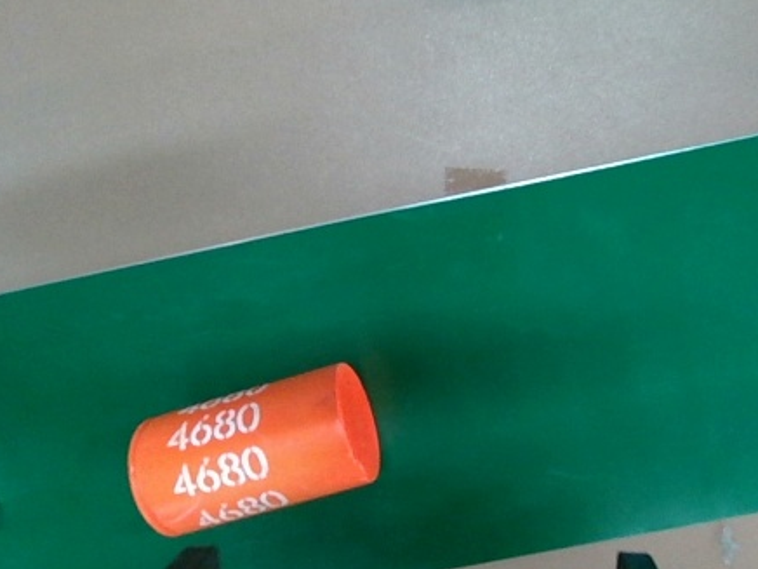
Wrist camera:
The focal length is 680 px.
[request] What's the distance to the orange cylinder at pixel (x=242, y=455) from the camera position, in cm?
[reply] Around 22.1 cm
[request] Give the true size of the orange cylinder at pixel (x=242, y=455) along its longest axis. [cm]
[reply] Around 8.5 cm
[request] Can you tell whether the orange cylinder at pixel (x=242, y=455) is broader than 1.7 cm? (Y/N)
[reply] Y
